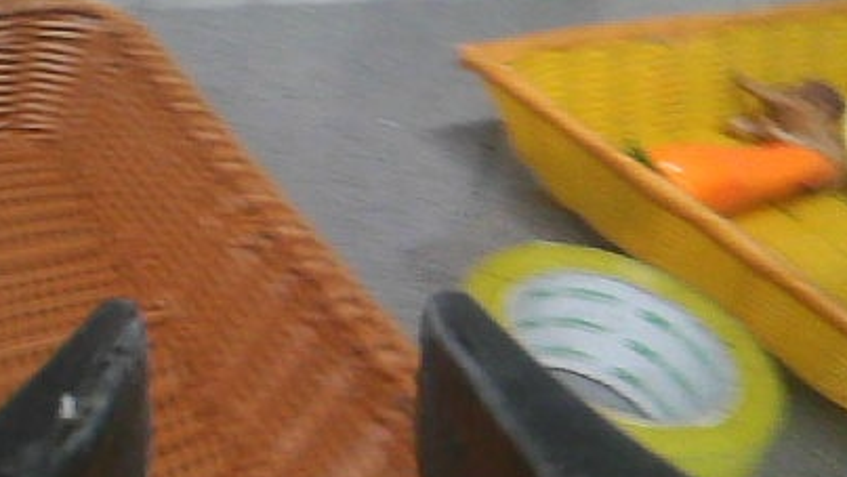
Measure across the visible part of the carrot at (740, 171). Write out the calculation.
Real size ≈ 3.3 cm
Edge pixels: (740, 146), (741, 211)
Size in pixels = sqrt((741 - 740)^2 + (211 - 146)^2) = 65 px
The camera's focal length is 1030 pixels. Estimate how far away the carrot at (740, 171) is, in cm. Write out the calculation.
Depth = focal length * real size / size in pixels = 1030 * 3.3 / 65 = 52.3 cm
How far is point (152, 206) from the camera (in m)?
0.401
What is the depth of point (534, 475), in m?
0.079
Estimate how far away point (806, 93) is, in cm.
61.1
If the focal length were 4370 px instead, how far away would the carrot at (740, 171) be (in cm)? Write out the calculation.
Depth = focal length * real size / size in pixels = 4370 * 3.3 / 65 = 221.9 cm
